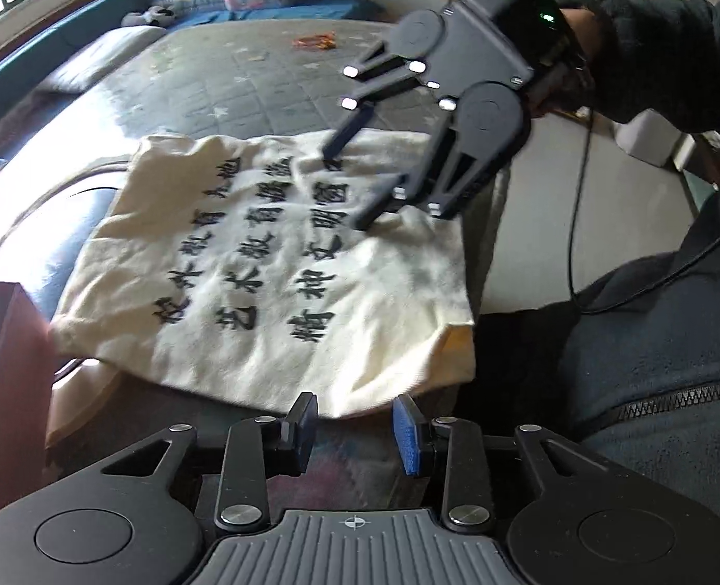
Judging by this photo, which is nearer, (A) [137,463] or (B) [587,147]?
(A) [137,463]

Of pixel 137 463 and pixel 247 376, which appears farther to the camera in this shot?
pixel 247 376

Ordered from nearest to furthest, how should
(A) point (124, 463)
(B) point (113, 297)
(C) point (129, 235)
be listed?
(A) point (124, 463), (B) point (113, 297), (C) point (129, 235)

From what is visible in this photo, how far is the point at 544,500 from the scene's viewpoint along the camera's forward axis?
0.060m

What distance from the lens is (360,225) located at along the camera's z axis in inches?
9.76

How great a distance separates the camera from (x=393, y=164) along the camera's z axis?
303 mm

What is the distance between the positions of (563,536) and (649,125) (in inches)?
74.05

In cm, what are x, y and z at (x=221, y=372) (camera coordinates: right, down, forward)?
(-7.9, 4.5, 20.8)

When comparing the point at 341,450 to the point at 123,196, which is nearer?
the point at 341,450

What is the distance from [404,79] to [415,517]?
23.5 cm

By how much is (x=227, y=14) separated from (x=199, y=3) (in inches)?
11.93

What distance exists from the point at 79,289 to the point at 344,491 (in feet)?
0.686

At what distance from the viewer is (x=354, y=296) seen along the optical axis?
9.20 inches

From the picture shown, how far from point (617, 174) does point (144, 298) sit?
1.753 m

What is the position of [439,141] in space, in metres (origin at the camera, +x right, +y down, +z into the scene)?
(0.044, -0.084, 0.203)

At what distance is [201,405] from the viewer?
0.208m

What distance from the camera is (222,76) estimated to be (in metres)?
0.452

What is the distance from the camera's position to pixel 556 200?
4.090 feet

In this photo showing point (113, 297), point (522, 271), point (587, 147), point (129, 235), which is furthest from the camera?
point (587, 147)

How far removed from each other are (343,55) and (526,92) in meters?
0.385

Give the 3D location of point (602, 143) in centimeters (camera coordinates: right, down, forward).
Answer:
(112.0, -70.5, 145.7)

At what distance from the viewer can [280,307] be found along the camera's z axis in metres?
0.234

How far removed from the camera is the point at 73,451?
0.620 ft
